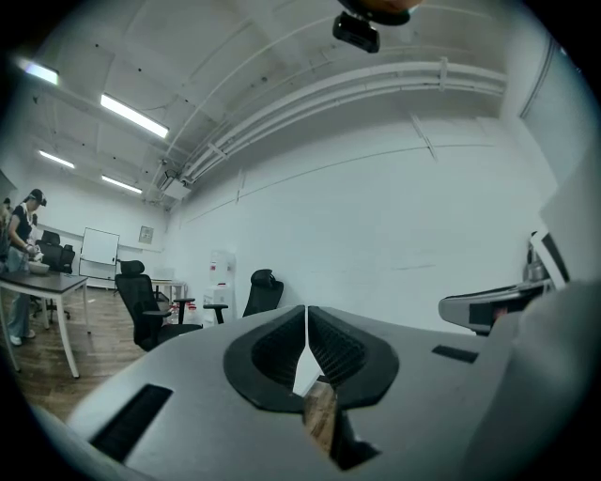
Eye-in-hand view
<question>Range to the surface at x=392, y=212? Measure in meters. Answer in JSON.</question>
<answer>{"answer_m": 1.044}</answer>
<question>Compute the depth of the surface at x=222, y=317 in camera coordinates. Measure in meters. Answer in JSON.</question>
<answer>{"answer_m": 1.167}</answer>
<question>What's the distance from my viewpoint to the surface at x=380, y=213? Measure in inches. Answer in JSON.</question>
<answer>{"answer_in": 42.7}</answer>
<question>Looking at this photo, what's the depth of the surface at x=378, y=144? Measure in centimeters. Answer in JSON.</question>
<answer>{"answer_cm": 119.9}</answer>
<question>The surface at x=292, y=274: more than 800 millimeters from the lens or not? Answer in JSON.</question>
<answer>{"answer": true}</answer>
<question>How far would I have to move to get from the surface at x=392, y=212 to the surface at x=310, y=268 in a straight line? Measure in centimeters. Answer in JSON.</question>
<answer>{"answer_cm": 84.8}</answer>
